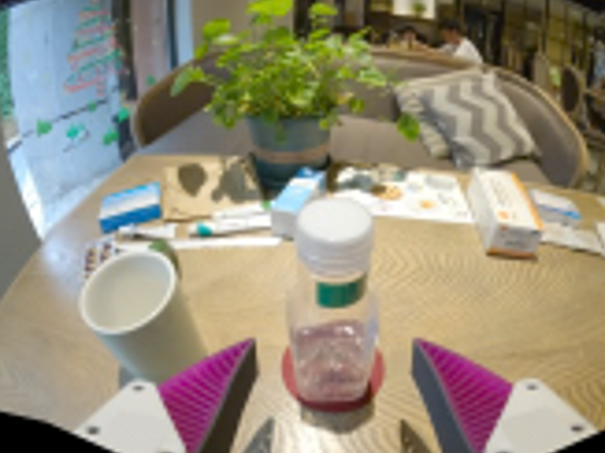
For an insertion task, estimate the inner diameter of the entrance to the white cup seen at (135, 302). Approx. 3 inches.
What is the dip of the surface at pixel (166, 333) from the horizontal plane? Approx. 89 degrees.
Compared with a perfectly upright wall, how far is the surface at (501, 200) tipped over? Approx. 89 degrees.
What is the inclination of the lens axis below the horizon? Approx. 37 degrees.
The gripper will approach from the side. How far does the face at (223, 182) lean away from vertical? Approx. 63 degrees.
